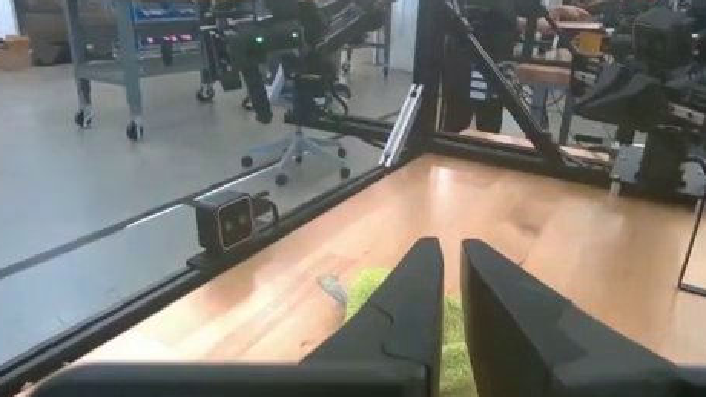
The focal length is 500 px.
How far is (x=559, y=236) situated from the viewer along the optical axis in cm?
54.9

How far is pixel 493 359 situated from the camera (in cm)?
8.0

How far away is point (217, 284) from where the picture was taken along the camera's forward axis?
1.488 ft

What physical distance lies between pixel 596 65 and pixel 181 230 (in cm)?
216.4

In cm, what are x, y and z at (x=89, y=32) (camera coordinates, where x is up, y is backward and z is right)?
(122.0, -377.5, -192.1)

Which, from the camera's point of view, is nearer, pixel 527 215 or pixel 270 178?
pixel 527 215

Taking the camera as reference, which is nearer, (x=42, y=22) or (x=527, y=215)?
(x=527, y=215)

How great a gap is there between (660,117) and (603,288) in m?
0.202

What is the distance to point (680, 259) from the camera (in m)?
0.499

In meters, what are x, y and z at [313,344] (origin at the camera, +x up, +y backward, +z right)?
(-0.108, -0.377, -0.028)

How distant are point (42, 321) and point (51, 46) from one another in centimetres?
405.5

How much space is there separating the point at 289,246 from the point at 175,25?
3.778m

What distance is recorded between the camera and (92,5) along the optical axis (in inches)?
145.76

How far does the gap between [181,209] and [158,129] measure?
1.522 m

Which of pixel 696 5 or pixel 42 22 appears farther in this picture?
pixel 42 22

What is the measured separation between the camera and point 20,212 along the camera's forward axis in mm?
2497

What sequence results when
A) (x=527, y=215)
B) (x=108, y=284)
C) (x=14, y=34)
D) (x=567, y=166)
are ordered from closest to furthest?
(x=527, y=215)
(x=567, y=166)
(x=108, y=284)
(x=14, y=34)

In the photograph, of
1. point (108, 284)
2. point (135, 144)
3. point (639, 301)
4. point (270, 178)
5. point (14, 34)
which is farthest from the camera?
point (14, 34)

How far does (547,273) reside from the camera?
47.4 cm

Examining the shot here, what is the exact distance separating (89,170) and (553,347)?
11.042ft

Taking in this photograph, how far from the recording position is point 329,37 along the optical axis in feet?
2.827

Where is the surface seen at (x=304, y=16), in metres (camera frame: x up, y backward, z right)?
(0.302, -0.824, -0.078)

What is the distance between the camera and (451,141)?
81.9cm
